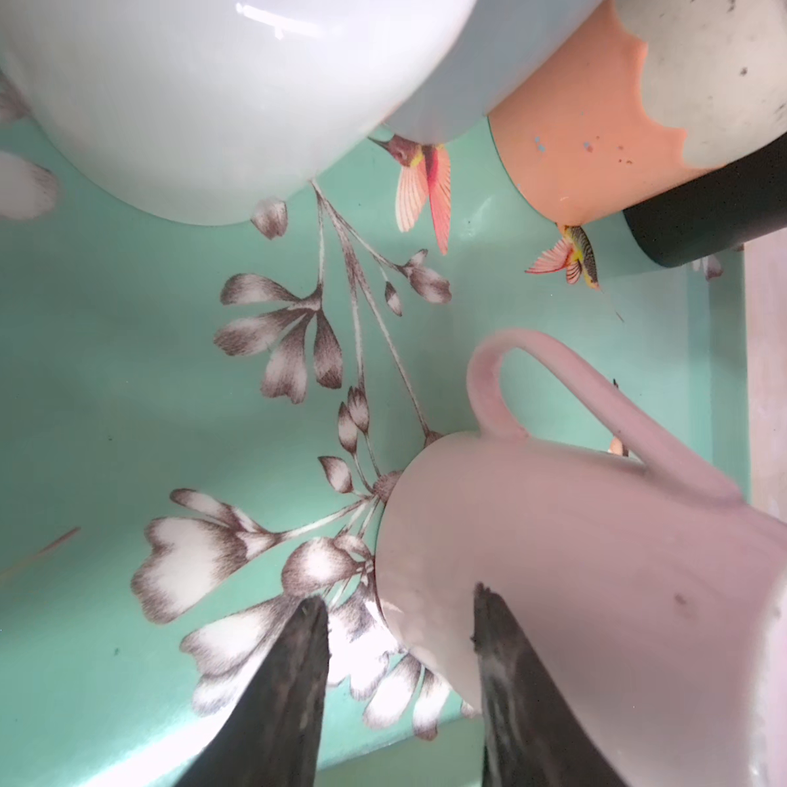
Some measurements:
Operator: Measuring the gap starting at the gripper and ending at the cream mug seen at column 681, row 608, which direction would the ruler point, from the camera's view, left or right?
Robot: right
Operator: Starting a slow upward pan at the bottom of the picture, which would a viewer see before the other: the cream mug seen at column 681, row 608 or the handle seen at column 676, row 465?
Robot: the cream mug
